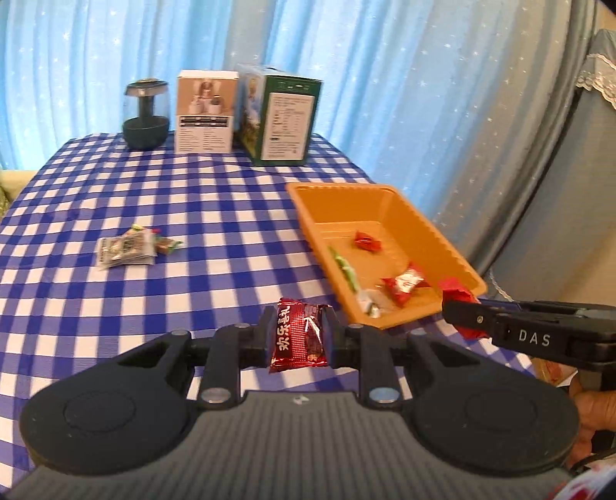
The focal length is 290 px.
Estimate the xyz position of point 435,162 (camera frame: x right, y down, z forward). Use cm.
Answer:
(54.3, -32.5, 103.4)

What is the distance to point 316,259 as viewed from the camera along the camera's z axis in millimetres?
422

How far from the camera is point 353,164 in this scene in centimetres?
72.2

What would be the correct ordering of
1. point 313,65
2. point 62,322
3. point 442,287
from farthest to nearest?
point 313,65 → point 62,322 → point 442,287

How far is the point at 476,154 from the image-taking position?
40.63 inches

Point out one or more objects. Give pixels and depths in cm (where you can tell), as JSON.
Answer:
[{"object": "orange tray", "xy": [308, 215]}, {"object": "dark glass jar", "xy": [146, 115]}, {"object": "dark red foil snack packet", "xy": [298, 334], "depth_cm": 14.1}]

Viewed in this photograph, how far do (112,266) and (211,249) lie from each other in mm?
146

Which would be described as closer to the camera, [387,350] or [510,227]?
[387,350]

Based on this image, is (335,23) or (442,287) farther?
(335,23)

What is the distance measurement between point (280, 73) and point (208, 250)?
397 millimetres

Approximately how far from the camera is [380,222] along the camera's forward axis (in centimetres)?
53.1

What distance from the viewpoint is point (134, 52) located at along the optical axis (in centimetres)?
65.7

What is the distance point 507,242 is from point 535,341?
1349 millimetres

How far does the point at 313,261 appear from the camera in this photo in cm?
42.0

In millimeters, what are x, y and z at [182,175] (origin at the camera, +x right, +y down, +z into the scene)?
(-235, -135, 530)

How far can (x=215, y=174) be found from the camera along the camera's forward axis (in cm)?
55.7

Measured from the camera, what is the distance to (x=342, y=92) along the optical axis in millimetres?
834

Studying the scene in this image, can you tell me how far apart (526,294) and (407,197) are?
2.399 ft
